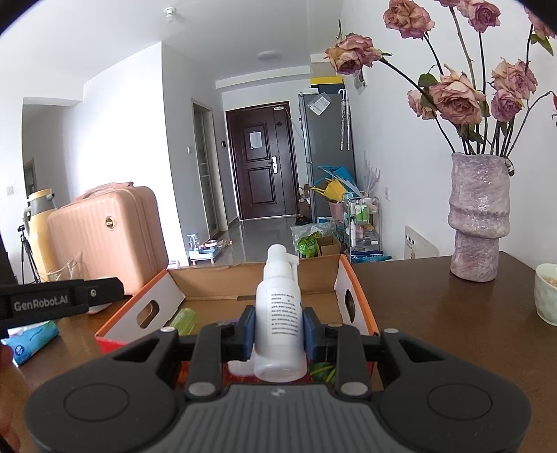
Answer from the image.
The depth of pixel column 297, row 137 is 4.340 m.
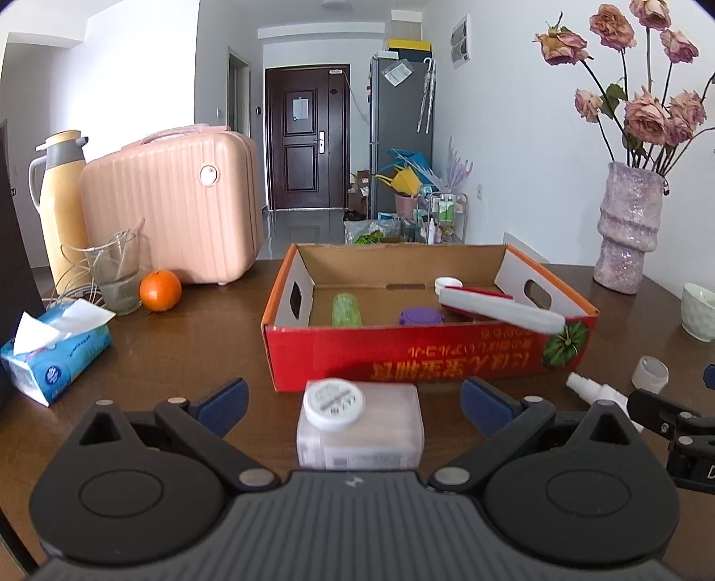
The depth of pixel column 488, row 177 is 1.640 m.
